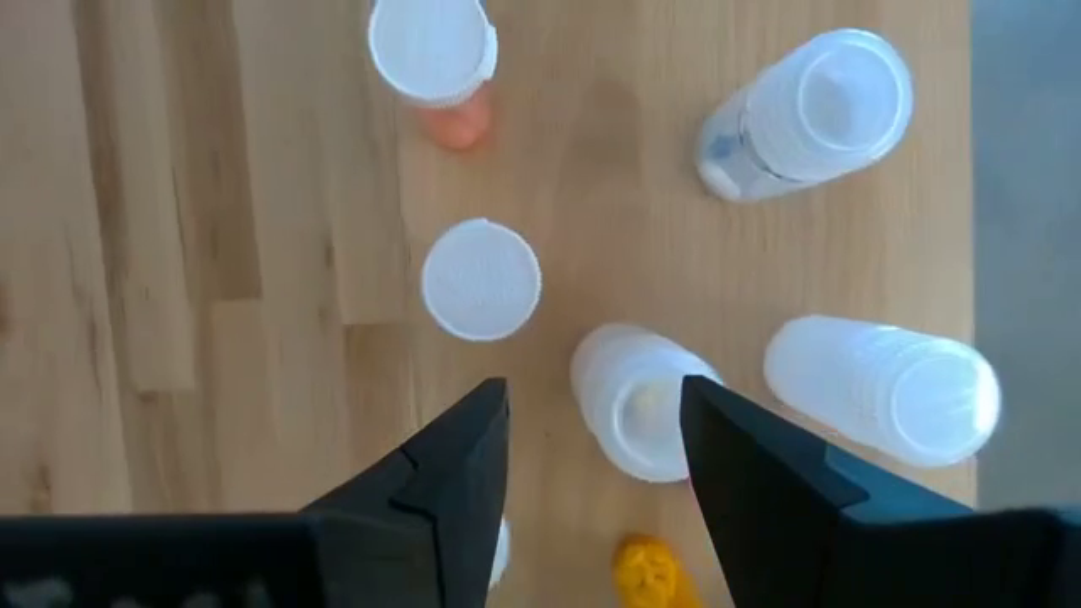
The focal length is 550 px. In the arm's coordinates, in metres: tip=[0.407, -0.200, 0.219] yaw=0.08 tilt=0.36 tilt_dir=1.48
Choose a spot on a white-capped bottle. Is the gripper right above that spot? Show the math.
White-capped bottle: at (629, 402)
Where the gripper would land: (572, 361)
Error right in the image: about 0.010 m
Error up in the image: about -0.006 m
Image right, in the arm's axes = (cos(yaw), sin(yaw)) = (cos(0.08), sin(0.08)) = (0.997, 0.080)
Image up, in the arm's axes = (-sin(yaw), cos(yaw)) = (-0.080, 0.997)
Move = error right * image right + error up * image up = 0.010 * (0.997, 0.080) + (-0.006) * (-0.080, 0.997) = (0.010, -0.005) m
Goal = tip + move = (0.407, -0.200) + (0.010, -0.005) = (0.417, -0.205) m
Length of the move = sqrt(0.010^2 + (-0.005)^2) = 0.011 m
Lined up (within 0.02 m)? 0.011 < 0.02, so yes
